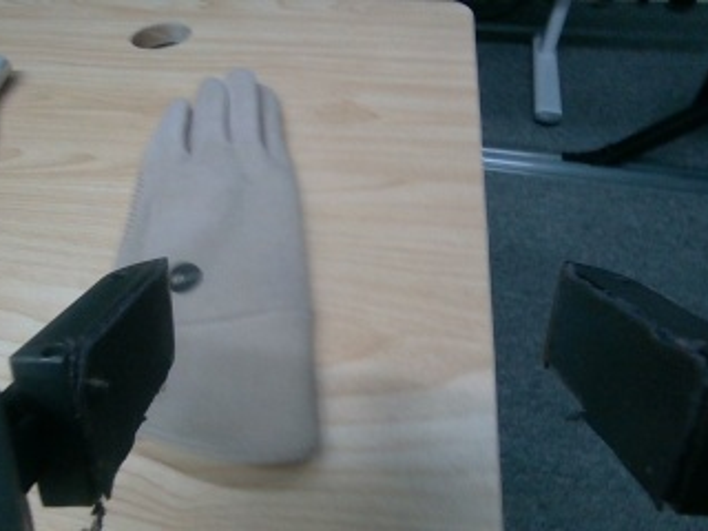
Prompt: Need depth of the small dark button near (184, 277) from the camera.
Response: Estimated at 0.194 m.

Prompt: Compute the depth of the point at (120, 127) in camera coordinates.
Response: It's 0.293 m away.

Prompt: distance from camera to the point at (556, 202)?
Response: 1.150 m.

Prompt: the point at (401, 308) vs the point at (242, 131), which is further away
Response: The point at (242, 131) is more distant.

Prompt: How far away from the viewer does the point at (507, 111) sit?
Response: Roughly 1.381 m.

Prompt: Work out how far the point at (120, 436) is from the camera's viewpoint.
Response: I'd say 0.072 m.

